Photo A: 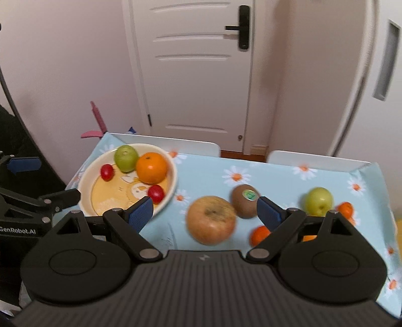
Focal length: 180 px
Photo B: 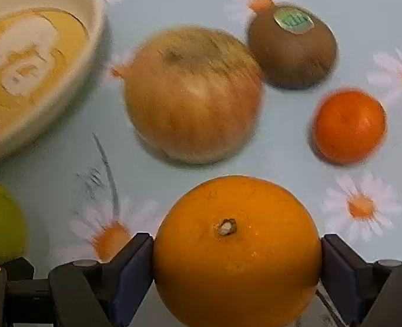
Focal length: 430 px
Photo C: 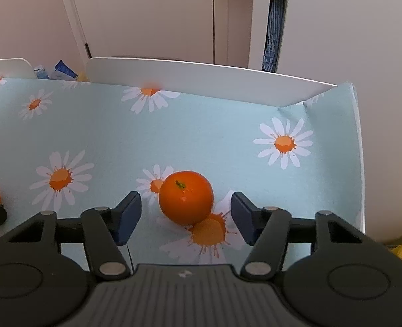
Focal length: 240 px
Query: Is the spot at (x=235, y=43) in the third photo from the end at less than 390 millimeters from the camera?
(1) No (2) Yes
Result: (1)
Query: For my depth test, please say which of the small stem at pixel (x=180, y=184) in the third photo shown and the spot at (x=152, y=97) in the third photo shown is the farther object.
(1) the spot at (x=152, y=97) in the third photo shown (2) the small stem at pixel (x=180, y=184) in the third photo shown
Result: (1)
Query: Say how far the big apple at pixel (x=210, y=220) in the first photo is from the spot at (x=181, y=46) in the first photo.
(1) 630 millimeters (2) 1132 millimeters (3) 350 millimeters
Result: (2)
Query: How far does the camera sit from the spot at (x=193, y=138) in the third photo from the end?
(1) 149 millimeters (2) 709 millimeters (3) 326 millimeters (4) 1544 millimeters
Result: (4)
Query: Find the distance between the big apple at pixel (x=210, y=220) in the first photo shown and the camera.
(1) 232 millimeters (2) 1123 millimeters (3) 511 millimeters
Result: (1)
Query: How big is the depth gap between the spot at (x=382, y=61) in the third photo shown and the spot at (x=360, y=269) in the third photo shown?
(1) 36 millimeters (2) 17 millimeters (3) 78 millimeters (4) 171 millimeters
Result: (4)
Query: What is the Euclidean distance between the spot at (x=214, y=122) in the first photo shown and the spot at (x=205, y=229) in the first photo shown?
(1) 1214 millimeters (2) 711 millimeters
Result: (1)
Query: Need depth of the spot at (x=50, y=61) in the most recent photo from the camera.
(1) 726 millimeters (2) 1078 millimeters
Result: (2)
